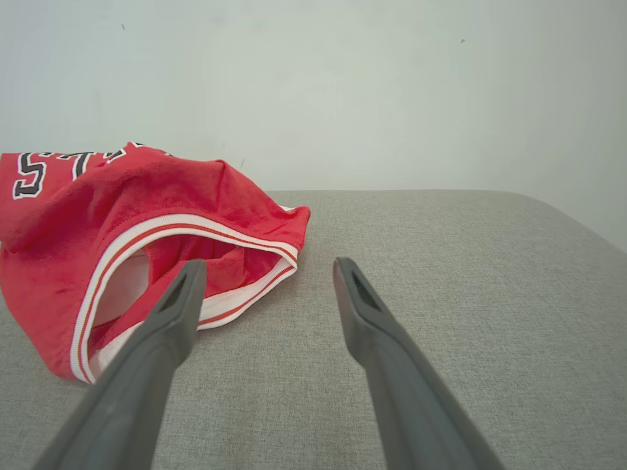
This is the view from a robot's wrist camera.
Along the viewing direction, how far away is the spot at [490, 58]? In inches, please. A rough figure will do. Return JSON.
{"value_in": 22}

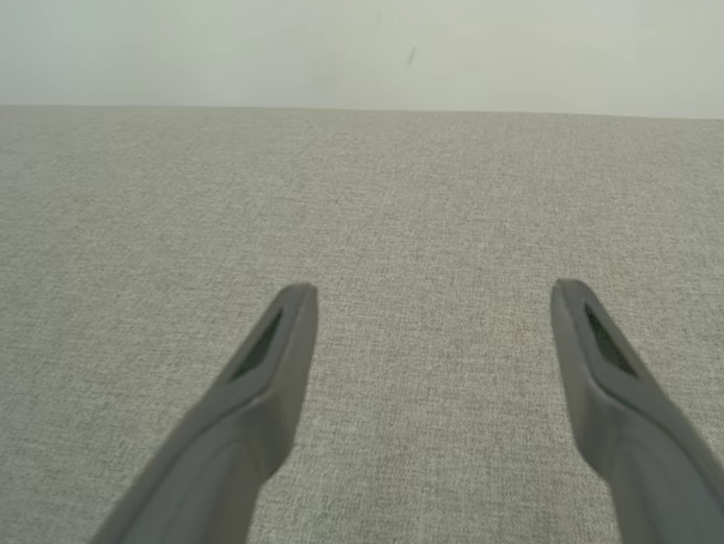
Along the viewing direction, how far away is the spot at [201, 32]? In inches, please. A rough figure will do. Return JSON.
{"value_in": 26}

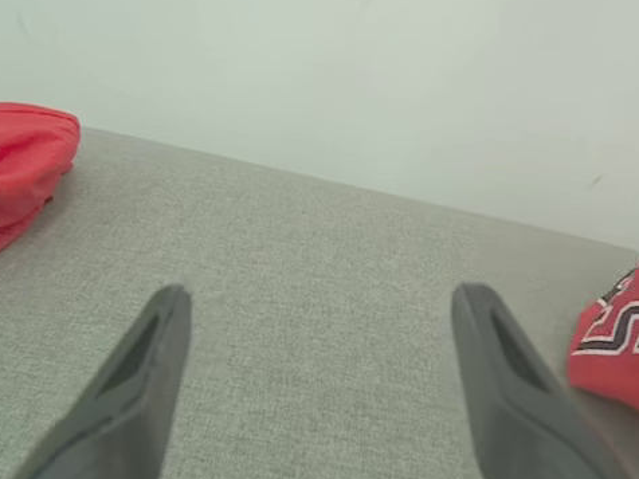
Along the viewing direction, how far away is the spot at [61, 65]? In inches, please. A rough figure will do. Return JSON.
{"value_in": 26}

